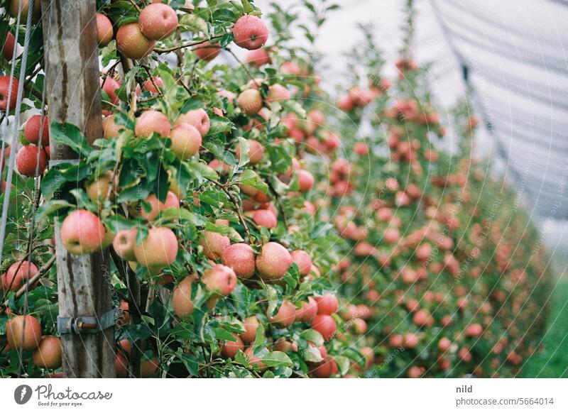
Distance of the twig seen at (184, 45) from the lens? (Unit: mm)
1589 mm, roughly.
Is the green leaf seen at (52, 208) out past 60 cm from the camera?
Yes.
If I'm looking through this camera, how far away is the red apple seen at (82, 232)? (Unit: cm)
Approximately 133.8 cm.
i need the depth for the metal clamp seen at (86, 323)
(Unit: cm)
Close to 147.8 cm.
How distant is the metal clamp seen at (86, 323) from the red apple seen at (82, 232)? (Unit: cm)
Best guess: 21.5 cm.
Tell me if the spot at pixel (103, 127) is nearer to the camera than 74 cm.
No.
